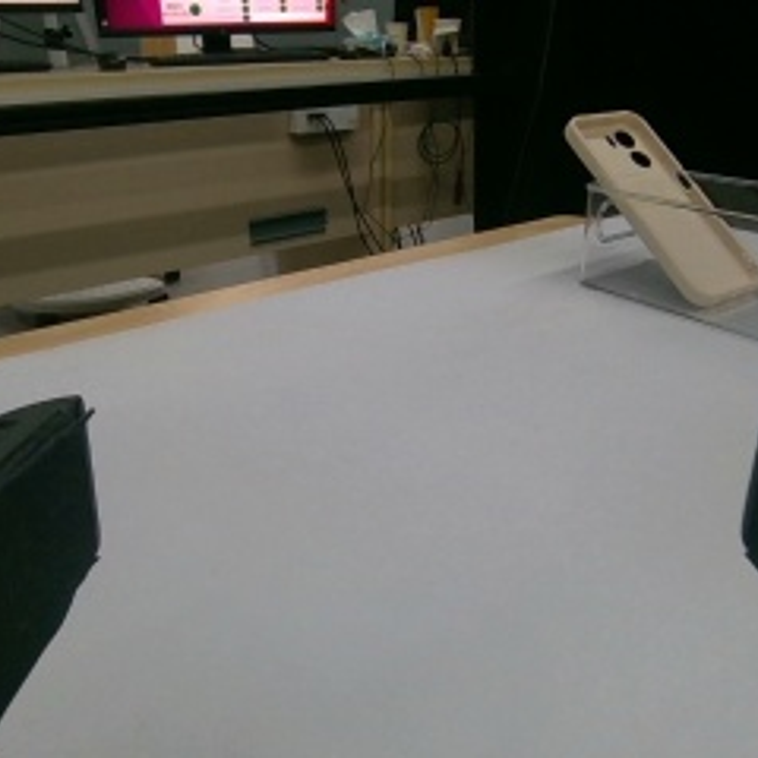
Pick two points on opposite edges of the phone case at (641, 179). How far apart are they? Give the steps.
Actual size: about 17.1 cm
Edge pixels: (591, 116), (734, 296)
Size in pixels = sqrt((734 - 591)^2 + (296 - 116)^2) = 230 px
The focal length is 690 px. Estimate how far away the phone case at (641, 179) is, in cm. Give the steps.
Depth = focal length * actual size / size in pixels = 690 * 17.1 / 230 = 51.3 cm
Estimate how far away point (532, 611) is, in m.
0.224
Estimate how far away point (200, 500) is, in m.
0.283
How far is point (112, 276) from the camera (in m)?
1.493
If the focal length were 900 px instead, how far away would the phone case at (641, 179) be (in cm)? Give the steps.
Depth = focal length * actual size / size in pixels = 900 * 17.1 / 230 = 66.9 cm
